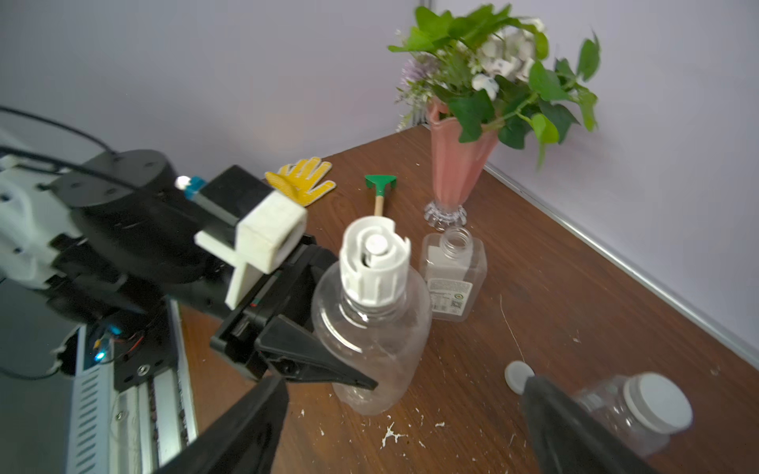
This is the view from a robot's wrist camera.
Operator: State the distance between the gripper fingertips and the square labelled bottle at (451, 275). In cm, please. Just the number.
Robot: 26.8
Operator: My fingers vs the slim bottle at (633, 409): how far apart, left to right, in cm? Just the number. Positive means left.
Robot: -21.1
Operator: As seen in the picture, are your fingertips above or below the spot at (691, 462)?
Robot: above
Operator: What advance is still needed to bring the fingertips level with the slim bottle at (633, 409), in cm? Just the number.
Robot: 8.6
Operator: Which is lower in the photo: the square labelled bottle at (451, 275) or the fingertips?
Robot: the fingertips
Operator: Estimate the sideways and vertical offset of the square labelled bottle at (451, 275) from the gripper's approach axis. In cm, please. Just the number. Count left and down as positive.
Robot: (-7.6, +10.9)
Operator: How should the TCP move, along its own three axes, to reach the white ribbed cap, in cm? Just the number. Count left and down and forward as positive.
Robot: (+0.8, -2.8, +3.3)
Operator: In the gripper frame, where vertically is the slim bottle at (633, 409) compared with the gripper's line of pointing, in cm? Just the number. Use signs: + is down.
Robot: +14.3
